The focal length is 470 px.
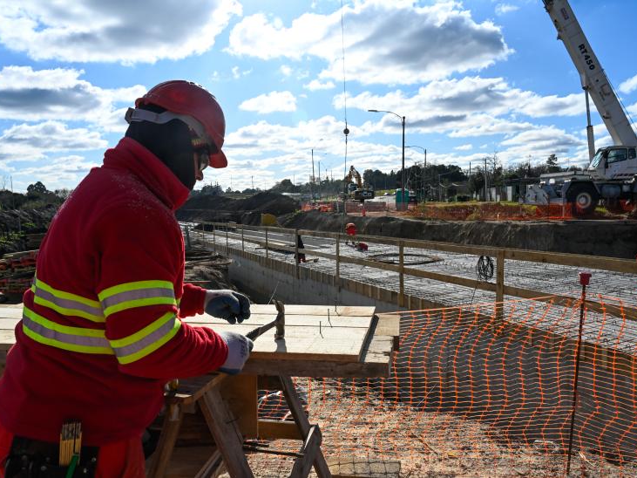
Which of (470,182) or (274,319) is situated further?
(470,182)

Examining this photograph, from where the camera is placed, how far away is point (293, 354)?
2.04 m

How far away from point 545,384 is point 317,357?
14.8 ft

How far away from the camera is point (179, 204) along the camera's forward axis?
171 centimetres

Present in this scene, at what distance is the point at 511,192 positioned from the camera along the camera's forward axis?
41.9 m

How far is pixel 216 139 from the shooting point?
71.4 inches

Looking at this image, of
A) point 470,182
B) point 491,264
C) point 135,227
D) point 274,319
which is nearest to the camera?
point 135,227

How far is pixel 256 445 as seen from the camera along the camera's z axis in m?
2.91

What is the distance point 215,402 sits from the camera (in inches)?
80.3

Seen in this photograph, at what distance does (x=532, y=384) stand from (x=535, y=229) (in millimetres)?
15378

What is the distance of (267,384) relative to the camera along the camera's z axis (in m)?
2.73

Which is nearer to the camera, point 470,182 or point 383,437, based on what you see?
point 383,437

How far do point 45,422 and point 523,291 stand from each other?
5820 millimetres

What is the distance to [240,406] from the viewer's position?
2.37 m

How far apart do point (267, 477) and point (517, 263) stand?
11340 mm

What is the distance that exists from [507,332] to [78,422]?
570 centimetres

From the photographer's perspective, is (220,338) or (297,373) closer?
(220,338)

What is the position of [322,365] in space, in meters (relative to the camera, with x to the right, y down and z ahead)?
(0.02, 0.55, 2.05)

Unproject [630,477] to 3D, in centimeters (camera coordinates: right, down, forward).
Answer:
(282, 215, 421)

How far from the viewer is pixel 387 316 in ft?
9.11

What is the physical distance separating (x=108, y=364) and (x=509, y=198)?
44227mm

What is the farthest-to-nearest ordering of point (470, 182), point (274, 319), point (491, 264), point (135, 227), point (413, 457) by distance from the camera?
1. point (470, 182)
2. point (491, 264)
3. point (413, 457)
4. point (274, 319)
5. point (135, 227)

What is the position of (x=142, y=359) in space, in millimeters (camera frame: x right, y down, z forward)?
(-531, 364, 1420)
